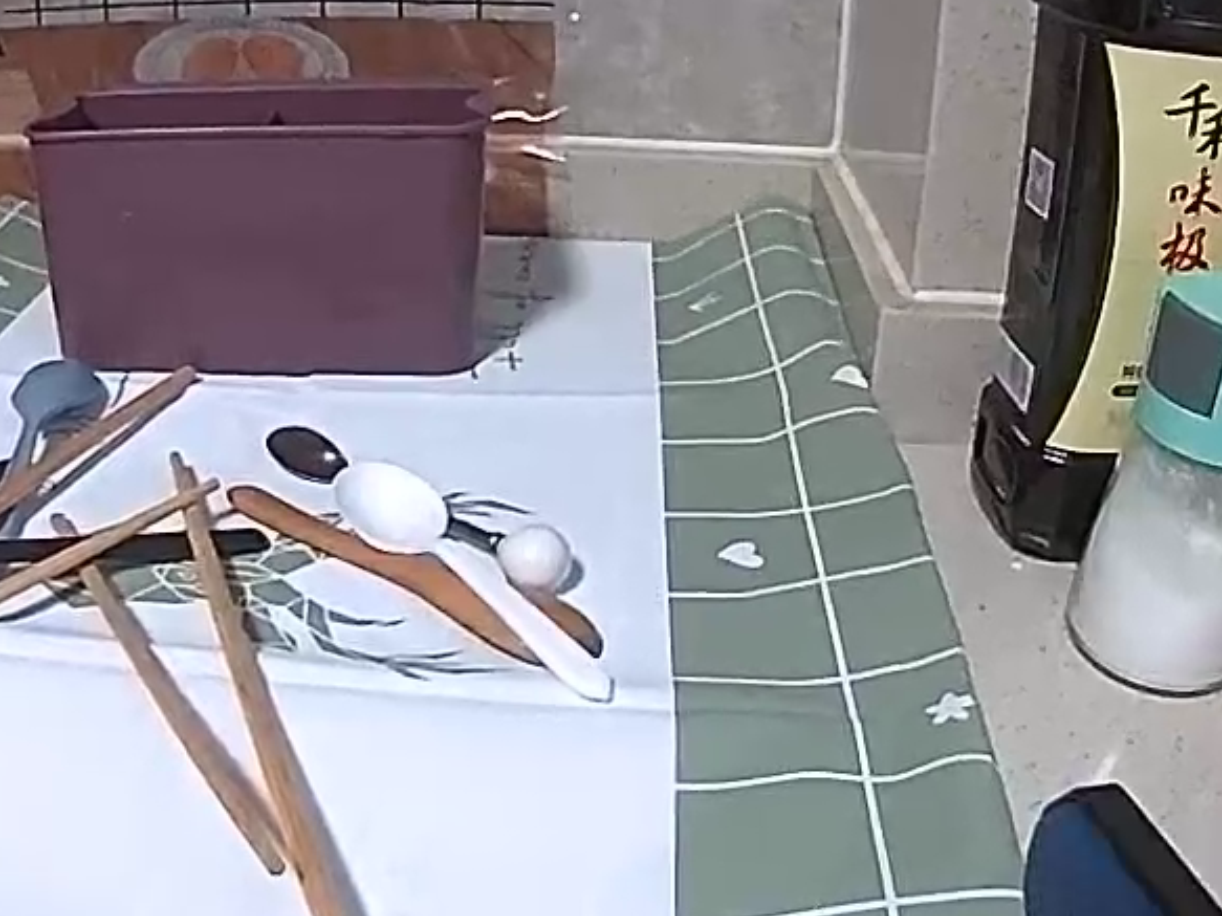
**Question:** Across, is the box @ (260,233) bigger than 0.11 m? Answer yes or no.
**Answer:** Yes

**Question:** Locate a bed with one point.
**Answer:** There isn't a bed in this view.

**Question:** Where in the image can you see any chopsticks?
**Answer:** (263,711)

